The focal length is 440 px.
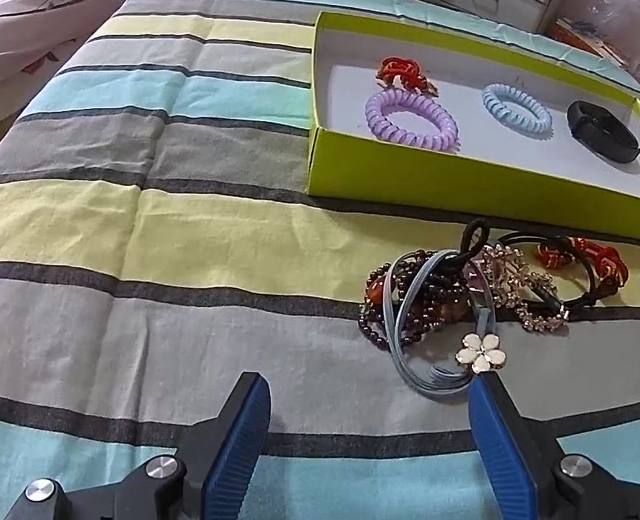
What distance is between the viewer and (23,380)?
0.116 meters

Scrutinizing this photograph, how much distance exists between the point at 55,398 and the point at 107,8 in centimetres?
60.6

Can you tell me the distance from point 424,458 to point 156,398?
0.284ft

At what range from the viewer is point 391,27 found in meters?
0.267

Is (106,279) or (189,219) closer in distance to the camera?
(106,279)

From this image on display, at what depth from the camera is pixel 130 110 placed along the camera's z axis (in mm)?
205

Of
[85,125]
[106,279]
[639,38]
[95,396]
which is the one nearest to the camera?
[95,396]

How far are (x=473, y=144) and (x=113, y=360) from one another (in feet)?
0.696

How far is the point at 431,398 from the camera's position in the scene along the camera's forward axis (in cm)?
14.0

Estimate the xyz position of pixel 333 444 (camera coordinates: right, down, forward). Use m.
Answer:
(0.003, 0.056, 0.126)

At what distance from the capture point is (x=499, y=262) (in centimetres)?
16.5

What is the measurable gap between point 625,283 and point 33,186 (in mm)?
294

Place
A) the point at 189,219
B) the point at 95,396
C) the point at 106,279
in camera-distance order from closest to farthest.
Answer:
1. the point at 95,396
2. the point at 106,279
3. the point at 189,219

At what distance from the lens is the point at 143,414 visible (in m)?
0.122

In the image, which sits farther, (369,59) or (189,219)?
(369,59)

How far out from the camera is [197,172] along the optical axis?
0.186 metres

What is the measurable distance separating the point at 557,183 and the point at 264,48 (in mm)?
209

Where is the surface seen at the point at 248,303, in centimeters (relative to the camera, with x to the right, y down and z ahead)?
(-2.5, 1.5, 15.3)

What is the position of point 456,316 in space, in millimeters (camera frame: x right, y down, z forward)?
(50, 21, 155)

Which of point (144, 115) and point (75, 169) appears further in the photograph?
point (144, 115)

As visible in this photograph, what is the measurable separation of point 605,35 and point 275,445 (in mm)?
1759

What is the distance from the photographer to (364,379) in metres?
0.142

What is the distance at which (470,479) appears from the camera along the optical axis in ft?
0.402
